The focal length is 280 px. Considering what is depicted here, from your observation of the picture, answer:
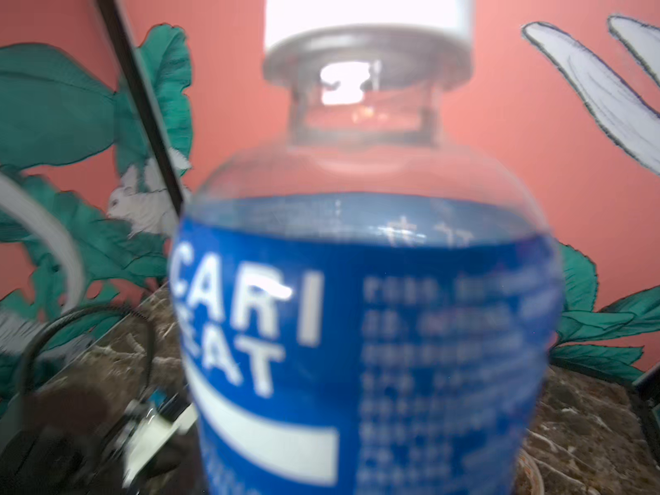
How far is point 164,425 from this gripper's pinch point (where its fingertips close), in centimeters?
33.2

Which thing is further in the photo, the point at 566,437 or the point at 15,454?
the point at 566,437

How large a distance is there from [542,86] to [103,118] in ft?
2.83

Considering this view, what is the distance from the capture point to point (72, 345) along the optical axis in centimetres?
65.2

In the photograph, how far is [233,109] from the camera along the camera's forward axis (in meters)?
0.64

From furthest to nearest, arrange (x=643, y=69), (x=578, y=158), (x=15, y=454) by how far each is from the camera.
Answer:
(x=578, y=158) > (x=643, y=69) > (x=15, y=454)

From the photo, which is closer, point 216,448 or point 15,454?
point 216,448

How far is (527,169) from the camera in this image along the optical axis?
46.9cm

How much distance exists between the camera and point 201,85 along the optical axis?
2.107ft

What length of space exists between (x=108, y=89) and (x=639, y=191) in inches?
40.67

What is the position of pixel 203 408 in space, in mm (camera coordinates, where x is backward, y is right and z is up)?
(-83, -38, -46)

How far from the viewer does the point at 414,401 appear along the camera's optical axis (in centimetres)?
7.2

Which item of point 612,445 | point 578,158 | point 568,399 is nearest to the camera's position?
point 578,158

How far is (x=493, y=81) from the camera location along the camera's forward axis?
1.420 feet

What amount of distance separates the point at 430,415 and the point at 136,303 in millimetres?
925

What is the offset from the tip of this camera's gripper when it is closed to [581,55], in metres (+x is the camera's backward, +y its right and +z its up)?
(-0.289, 0.345, 0.299)

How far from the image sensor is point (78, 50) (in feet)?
1.92

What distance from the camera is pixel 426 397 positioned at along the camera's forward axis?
7.3 cm

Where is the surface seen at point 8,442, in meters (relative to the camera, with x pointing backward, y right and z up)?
(-0.221, -0.257, -0.146)

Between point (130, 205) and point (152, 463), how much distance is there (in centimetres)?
61.5

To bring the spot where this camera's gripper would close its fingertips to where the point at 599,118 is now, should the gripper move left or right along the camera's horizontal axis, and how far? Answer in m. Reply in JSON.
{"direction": "right", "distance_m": 0.393}

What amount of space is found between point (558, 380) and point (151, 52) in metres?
1.11

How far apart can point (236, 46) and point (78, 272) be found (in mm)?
595

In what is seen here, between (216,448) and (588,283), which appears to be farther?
(588,283)

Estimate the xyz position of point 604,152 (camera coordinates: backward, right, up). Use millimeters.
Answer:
(-417, 417, 134)

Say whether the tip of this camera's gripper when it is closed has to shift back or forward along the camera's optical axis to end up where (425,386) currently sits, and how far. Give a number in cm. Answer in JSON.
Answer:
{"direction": "back", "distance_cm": 2.0}

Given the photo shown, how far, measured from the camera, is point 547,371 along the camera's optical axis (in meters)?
0.57
